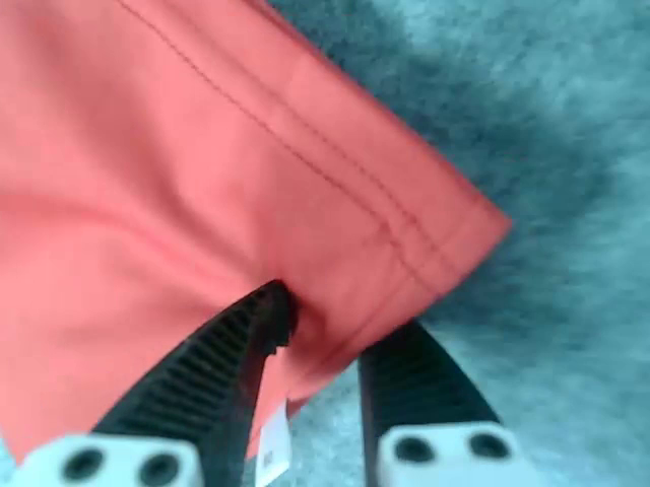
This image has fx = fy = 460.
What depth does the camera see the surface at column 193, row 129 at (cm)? 13.4 cm
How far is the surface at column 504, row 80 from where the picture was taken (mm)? 99 mm
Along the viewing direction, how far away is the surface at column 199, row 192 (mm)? 138 mm
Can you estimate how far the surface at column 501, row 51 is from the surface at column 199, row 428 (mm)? 97 mm
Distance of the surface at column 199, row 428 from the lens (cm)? 8.4 cm
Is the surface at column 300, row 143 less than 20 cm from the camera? yes
